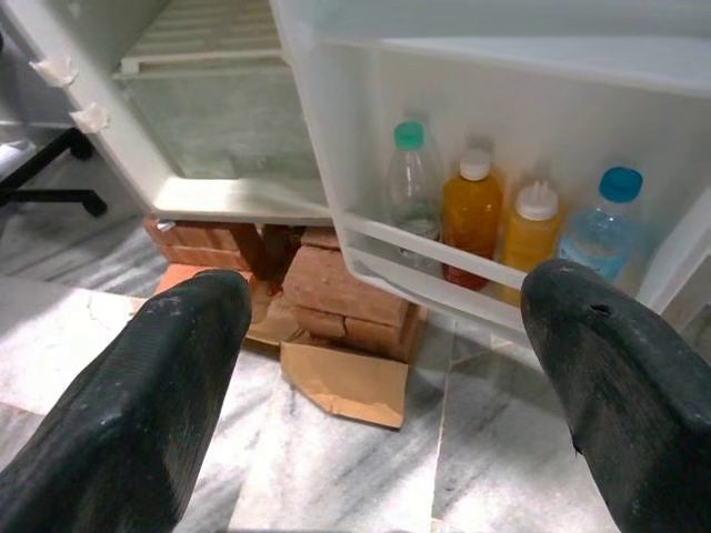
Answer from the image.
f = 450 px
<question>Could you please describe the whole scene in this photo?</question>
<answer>An open white refrigerator is raised on reddish-brown bricks with pieces of cardboard, standing on a marble-like floor. Four bottles stand in its door rack, and two dark gripper fingers reach in from the lower left and lower right. Part of a black wheeled base can be seen at the far left.</answer>
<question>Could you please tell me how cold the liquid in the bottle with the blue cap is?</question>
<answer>Sorry, the photo can't show that.</answer>
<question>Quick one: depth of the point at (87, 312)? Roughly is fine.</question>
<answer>Roughly 1.02 meters.</answer>
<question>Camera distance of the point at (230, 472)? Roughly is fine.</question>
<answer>Roughly 0.77 meters.</answer>
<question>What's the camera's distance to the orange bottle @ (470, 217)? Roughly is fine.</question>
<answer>Roughly 0.46 meters.</answer>
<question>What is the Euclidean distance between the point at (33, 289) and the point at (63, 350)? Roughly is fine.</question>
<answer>Roughly 0.23 meters.</answer>
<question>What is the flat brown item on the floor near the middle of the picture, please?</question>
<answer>It is a piece of cardboard.</answer>
